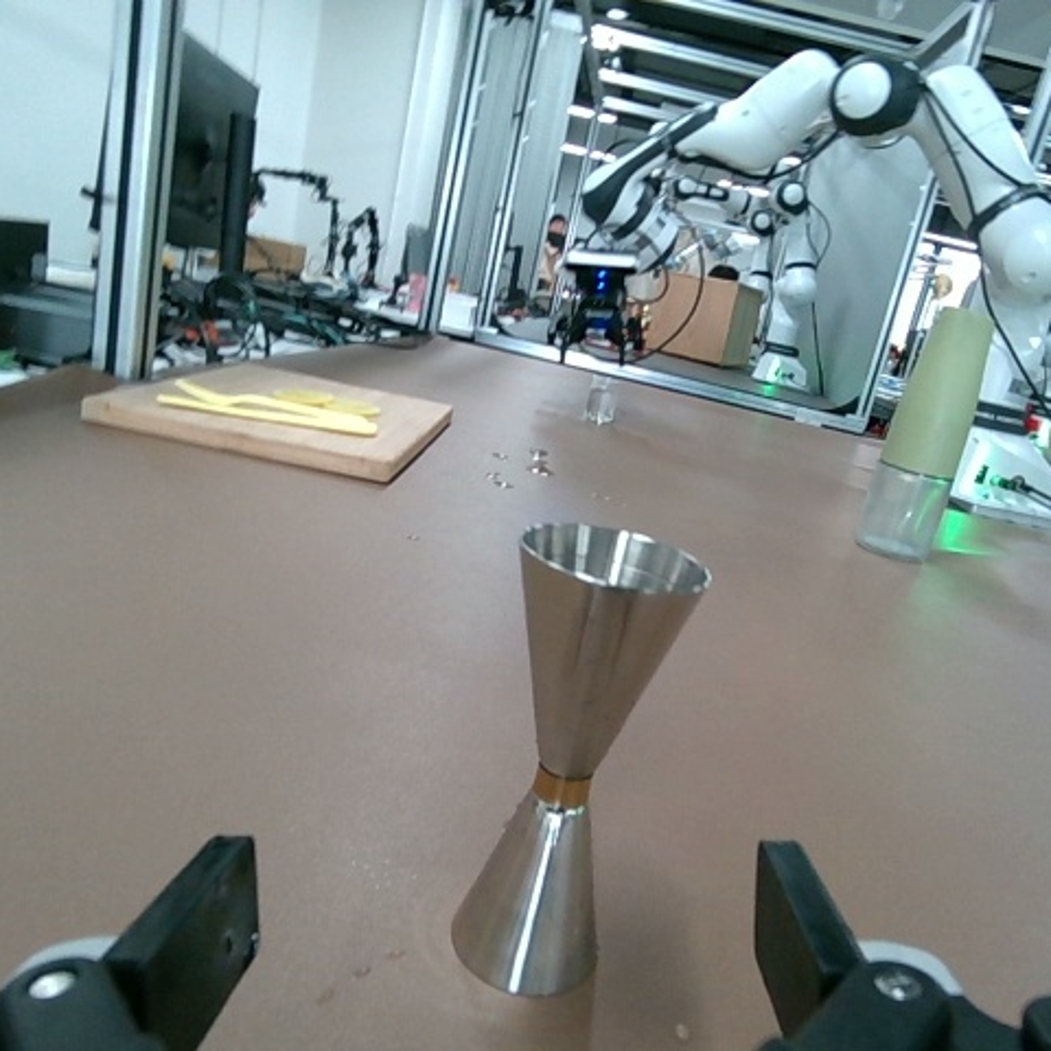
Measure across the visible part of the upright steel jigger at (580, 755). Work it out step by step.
Actual size ≈ 12.3 cm
Edges: (538, 996), (620, 531)
Size in pixels = √((620 − 538)² + (996 − 531)²) = 472 px
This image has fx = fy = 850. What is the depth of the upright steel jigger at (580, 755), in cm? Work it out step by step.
Distance from the camera = focal length × actual size ÷ size in pixels = 850 × 12.3 ÷ 472 = 22.2 cm
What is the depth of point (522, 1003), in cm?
21.4
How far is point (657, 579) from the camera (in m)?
0.21
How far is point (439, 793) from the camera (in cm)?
29.2
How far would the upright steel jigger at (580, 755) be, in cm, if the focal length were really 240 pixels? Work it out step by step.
Distance from the camera = focal length × actual size ÷ size in pixels = 240 × 12.3 ÷ 472 = 6.3 cm
